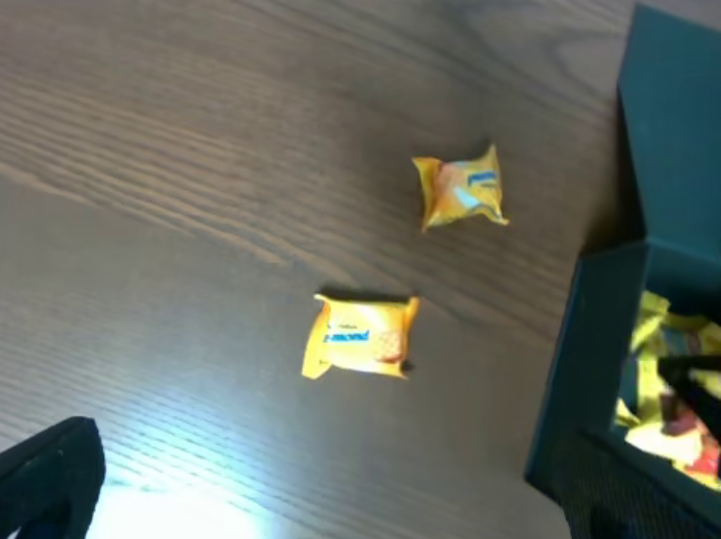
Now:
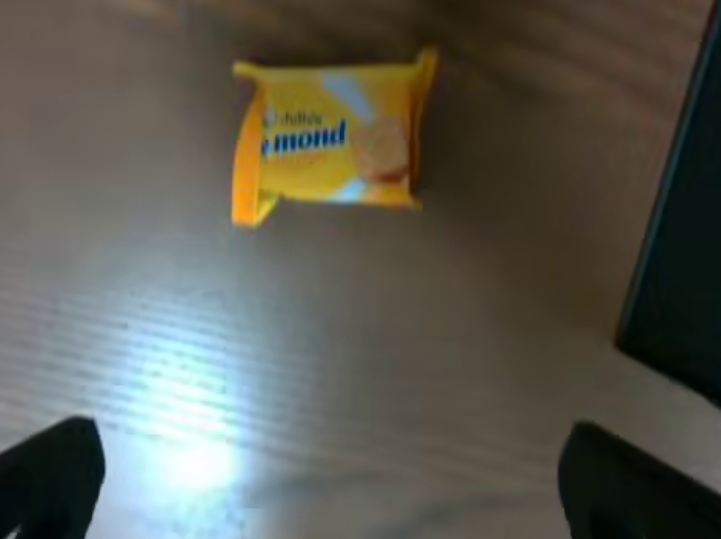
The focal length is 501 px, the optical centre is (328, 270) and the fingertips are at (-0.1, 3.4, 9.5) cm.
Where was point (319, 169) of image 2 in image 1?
[353, 352]
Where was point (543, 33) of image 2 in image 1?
[477, 291]
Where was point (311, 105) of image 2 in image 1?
[352, 319]
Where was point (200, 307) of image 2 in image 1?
[274, 422]
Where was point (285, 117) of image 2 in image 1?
[339, 324]
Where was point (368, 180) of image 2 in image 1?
[378, 360]
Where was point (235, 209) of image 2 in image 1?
[304, 368]
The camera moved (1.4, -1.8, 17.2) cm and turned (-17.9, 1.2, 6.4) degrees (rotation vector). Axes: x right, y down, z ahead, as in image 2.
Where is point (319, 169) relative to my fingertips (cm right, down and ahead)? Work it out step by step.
Match in image 1: (353, 352)
Lens distortion: small
Without the rotation = (353, 352) rotated by (17.9, -1.2, -6.4) degrees = (343, 192)
Shift in x = 343 - 319 = 24 px
Pixels from centre = 343 - 328 = 15 px
Depth = (focal length × move right - pixels from centre × move ahead) / shift = (501 × 1.4 - 15 × 17.2) / 24 = (701.4 - 258) / 24 = 443.4 / 24 = 18.5 cm
Right of the camera = (x - centre x) × depth / focal length = (319 - 328) × 18.5 / 501 = -0.3 cm
Down from the camera = (y - centre y) × depth / focal length = (169 - 270) × 18.5 / 501 = -3.7 cm
From the fingertips = (right, down, depth) - fingertips = (-0.3, -3.7, 18.5) - (-0.1, 3.4, 9.5) = (-0.2, -7.1, 9.0) cm
Would the fingertips close on that exact spot? no
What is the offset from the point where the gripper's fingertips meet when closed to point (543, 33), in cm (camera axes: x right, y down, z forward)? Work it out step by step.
Match in image 1: (477, 291)
Lens distortion: small
Without the rotation = (477, 291) rotated by (17.9, -1.2, -6.4) degrees = (464, 115)
Shift in y = 115 - 33 = 82 px
Pixels from centre = 115 - 270 = -155 px
Depth = (focal length × move down - pixels from centre × move ahead) / shift = (501 × (-1.8) - (-155) × 17.2) / 82 = (-901.8 - (-2666)) / 82 = 1764.2 / 82 = 21.5 cm
Right of the camera ≈ 9.4 cm
Down from the camera ≈ -10.4 cm
From the fingertips = (right, down, depth) - fingertips = (9.4, -10.4, 21.5) - (-0.1, 3.4, 9.5) = (9.5, -13.8, 12.0) cm
Would the fingertips close on that exact spot? no
